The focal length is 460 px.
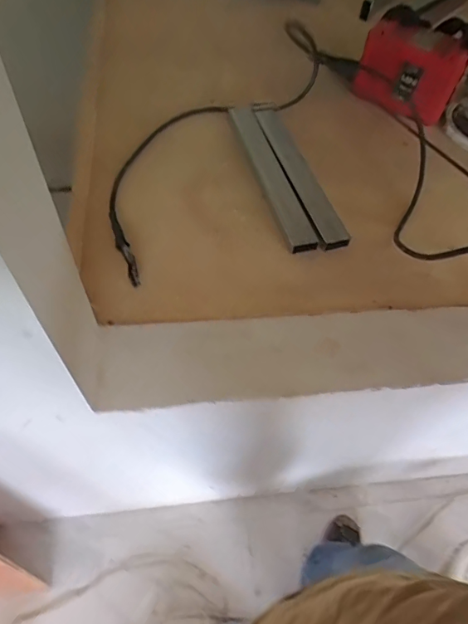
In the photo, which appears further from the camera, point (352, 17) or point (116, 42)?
point (352, 17)

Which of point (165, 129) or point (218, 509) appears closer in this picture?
point (165, 129)

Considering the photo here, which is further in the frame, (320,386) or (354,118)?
(354,118)

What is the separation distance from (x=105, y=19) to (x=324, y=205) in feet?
2.922

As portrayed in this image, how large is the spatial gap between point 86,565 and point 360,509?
2.611ft

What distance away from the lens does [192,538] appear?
1.297 metres

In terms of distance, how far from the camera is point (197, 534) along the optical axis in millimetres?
1302

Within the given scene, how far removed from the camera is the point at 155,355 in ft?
2.305

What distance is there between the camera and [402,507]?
4.634ft

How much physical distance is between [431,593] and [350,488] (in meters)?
1.120

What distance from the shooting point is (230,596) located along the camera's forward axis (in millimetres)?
1237

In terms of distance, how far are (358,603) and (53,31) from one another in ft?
4.566

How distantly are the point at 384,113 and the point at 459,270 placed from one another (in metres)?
0.419

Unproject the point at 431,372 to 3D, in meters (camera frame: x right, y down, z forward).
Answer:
(0.307, 0.095, 0.719)

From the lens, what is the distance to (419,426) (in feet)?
3.309

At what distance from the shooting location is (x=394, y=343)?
0.726m

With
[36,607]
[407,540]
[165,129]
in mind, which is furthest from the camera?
[407,540]

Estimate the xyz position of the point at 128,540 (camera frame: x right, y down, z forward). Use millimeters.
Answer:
(-292, 631, 1278)

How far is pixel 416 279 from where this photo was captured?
840 millimetres

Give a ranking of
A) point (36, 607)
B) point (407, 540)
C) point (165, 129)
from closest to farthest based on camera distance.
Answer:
point (165, 129) < point (36, 607) < point (407, 540)

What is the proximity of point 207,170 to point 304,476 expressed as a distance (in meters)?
0.779

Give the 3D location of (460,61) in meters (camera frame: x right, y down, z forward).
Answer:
(0.469, -0.517, 0.957)

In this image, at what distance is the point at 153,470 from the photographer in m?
1.012
